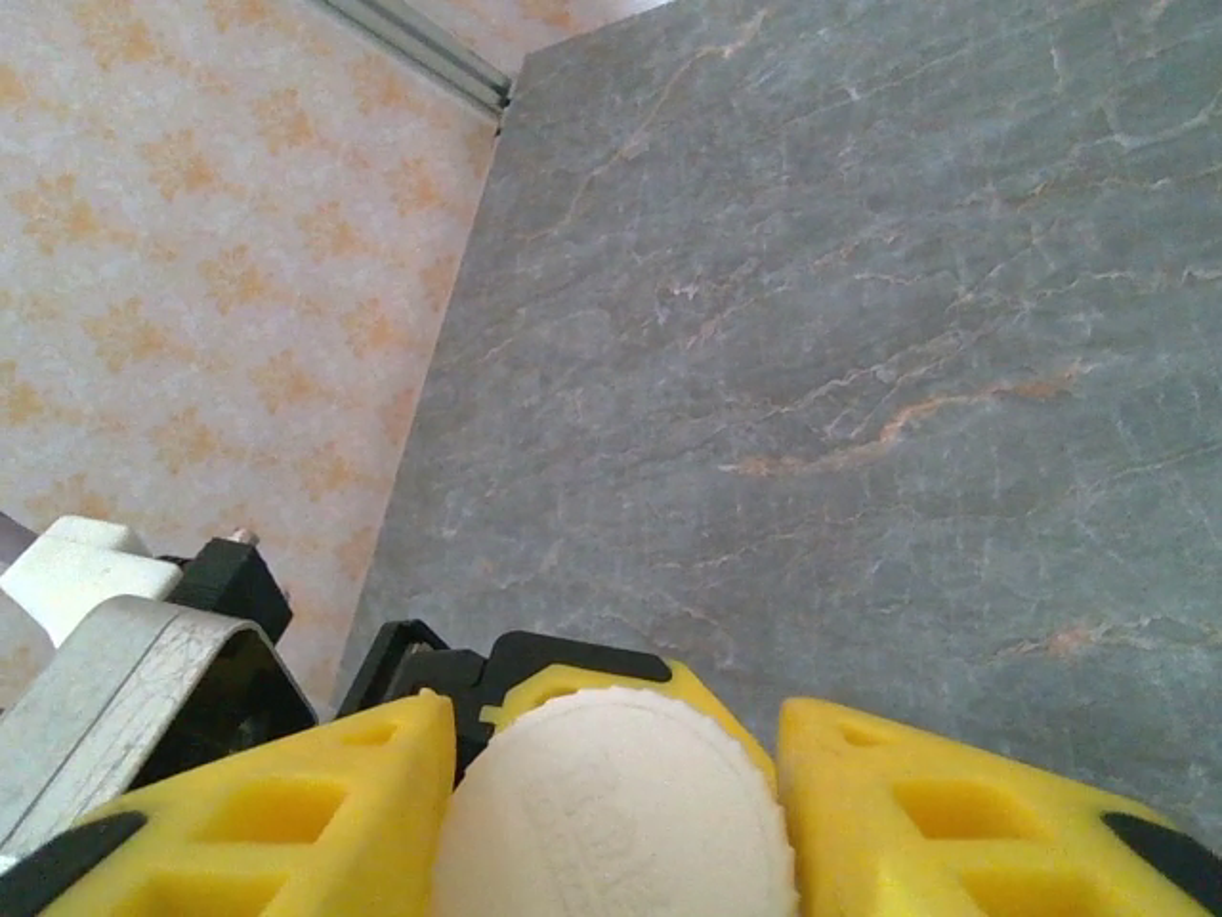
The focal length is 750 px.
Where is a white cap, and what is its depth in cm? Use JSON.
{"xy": [617, 803], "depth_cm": 7.9}
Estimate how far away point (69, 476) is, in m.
0.578
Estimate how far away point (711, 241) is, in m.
0.452
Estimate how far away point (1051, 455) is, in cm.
29.1
